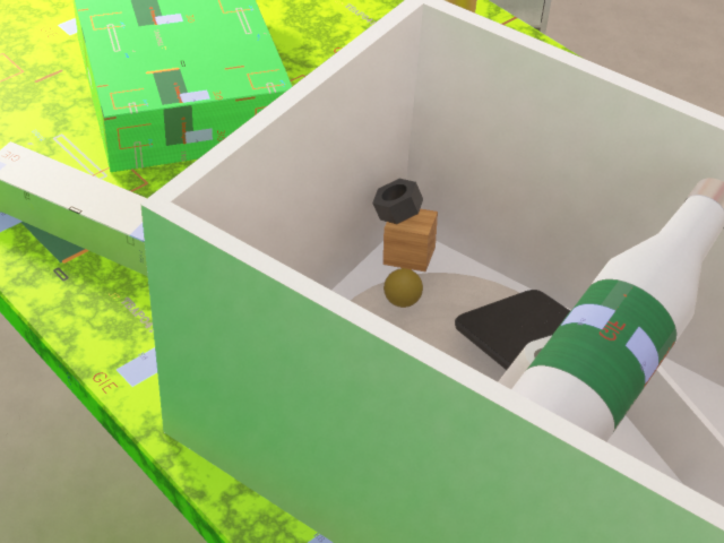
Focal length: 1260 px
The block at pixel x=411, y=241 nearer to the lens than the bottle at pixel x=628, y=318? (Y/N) N
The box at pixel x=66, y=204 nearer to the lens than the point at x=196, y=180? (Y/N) N
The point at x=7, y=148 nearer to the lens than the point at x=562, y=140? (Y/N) N
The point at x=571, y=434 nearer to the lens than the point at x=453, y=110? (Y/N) Y
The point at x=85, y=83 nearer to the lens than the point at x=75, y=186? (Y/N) N
